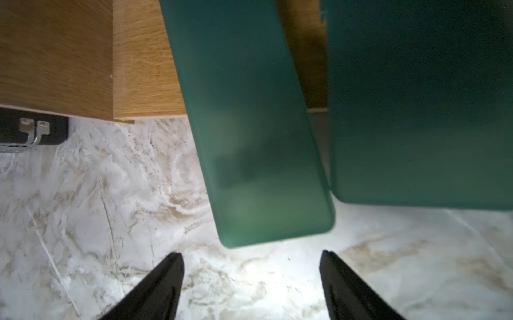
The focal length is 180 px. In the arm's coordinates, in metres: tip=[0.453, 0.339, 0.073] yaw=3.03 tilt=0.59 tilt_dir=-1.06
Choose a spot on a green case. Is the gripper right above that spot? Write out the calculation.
Green case: at (234, 100)
Going straight down, the gripper lands at: (278, 227)
Error right in the picture ≈ -0.012 m
Error up in the picture ≈ 0.081 m
Picture right, in the arm's axes = (cos(yaw), sin(yaw)) = (cos(3.03), sin(3.03)) = (-0.994, 0.111)
Picture up, in the arm's axes = (-sin(yaw), cos(yaw)) = (-0.111, -0.994)
Move = error right × picture right + error up × picture up = -0.012 × (-0.994, 0.111) + 0.081 × (-0.111, -0.994) = (0.003, -0.082) m
Goal = tip + move = (0.453, 0.339) + (0.003, -0.082) = (0.456, 0.257) m
Distance to move = √(0.003² + (-0.082)²) = 0.082 m
Lined up (within 0.02 m)? 0.082 ≥ 0.02, so no
